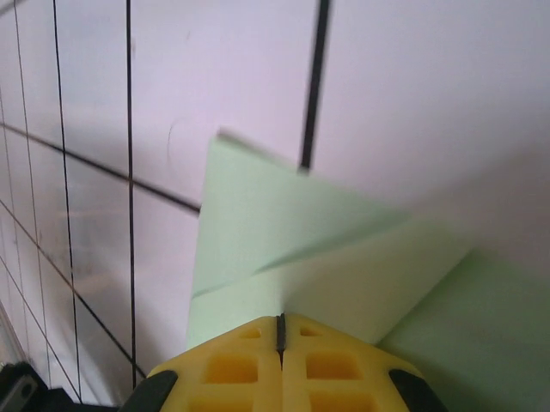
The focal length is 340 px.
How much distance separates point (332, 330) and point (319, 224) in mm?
25

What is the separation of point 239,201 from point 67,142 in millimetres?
167

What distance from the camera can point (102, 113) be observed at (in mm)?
168

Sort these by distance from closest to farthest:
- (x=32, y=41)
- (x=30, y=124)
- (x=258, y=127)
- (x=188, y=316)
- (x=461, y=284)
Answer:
1. (x=461, y=284)
2. (x=258, y=127)
3. (x=188, y=316)
4. (x=32, y=41)
5. (x=30, y=124)

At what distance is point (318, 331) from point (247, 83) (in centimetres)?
6.8

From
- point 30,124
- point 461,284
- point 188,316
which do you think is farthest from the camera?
point 30,124

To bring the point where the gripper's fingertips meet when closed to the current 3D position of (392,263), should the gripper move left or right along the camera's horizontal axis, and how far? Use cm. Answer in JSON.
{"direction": "right", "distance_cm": 2.3}

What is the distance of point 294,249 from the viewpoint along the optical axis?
91 millimetres

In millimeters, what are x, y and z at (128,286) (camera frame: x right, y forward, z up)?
(-75, 174, -39)

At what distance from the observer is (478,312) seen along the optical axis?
0.061 meters

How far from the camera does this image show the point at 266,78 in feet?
0.294

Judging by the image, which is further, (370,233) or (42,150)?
(42,150)

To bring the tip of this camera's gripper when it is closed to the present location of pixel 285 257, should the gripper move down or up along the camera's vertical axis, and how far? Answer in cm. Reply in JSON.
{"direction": "up", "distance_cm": 2.1}

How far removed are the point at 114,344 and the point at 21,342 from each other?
1.234 ft

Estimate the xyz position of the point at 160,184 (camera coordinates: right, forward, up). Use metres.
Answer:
(-0.046, 0.137, 0.010)

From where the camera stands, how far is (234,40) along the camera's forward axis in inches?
3.80

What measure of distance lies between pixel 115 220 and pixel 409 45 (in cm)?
15.8

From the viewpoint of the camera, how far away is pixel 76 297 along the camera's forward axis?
244 millimetres

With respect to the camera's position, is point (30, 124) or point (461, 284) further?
point (30, 124)

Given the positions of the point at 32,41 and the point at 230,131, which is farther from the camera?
the point at 32,41

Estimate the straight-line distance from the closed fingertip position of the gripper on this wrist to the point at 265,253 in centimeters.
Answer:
2.3

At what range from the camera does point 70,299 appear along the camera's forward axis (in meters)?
0.257

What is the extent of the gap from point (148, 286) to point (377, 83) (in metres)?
0.133

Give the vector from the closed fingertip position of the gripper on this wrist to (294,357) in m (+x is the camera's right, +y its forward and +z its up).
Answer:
(0.002, -0.025, 0.005)

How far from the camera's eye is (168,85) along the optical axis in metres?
0.124

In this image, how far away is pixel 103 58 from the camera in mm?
160

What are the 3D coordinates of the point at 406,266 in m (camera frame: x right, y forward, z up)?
(0.027, 0.070, -0.012)
